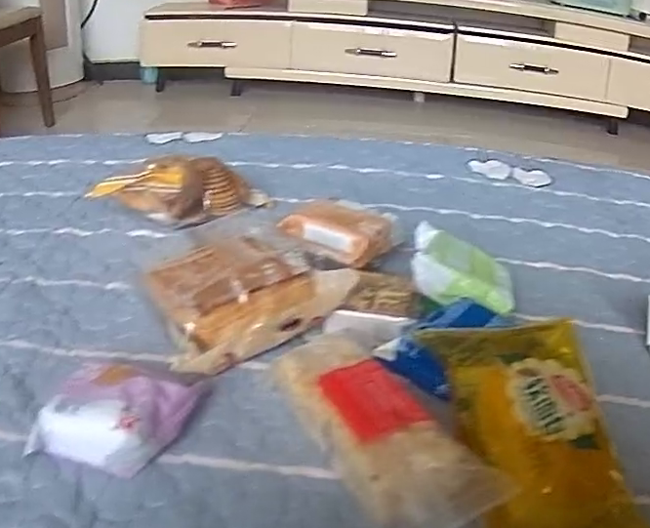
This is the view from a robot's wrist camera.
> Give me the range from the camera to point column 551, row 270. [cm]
About 40.0 centimeters.
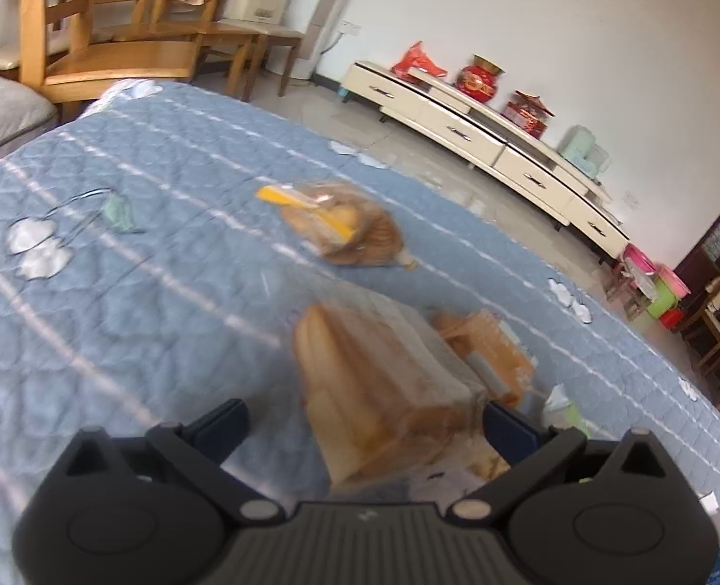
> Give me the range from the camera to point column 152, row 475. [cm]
About 7.4 centimeters.
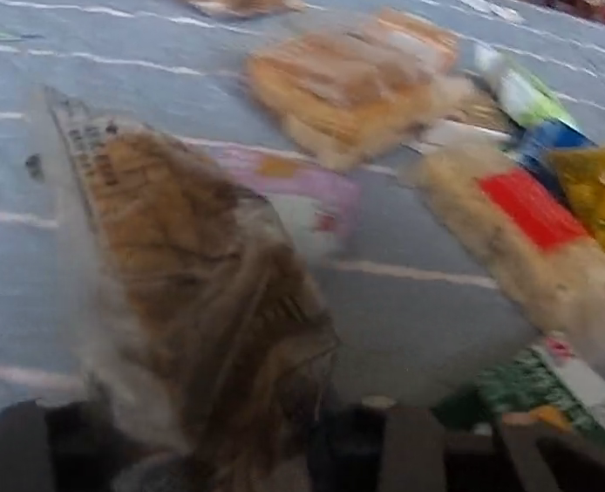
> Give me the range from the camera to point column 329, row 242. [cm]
About 19.5 centimeters.
